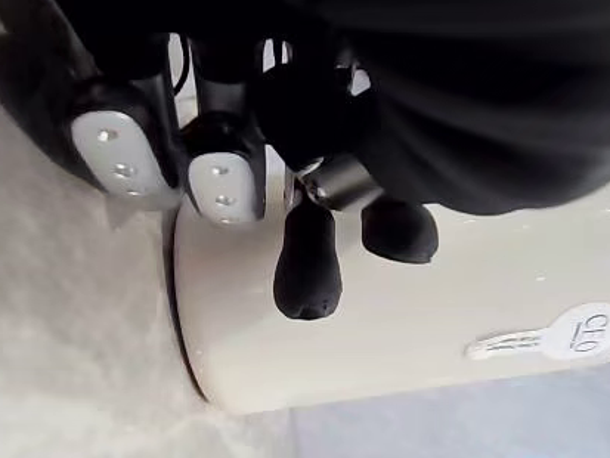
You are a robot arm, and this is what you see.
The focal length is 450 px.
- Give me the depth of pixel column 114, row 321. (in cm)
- The distance between the lens and pixel column 114, row 321 is 10.6 centimeters.
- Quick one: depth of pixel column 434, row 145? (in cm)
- Pixel column 434, row 145 appears at a camera distance of 7.4 centimeters.
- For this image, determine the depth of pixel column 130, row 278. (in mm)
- The depth of pixel column 130, row 278 is 119 millimeters.
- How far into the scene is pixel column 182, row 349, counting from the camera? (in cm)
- The estimated depth of pixel column 182, row 349 from the camera is 14.9 centimeters.
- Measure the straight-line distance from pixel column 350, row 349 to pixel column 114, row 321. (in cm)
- The actual distance between pixel column 350, row 349 and pixel column 114, row 321 is close to 7.1 centimeters.
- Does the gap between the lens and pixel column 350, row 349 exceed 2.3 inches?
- Yes.
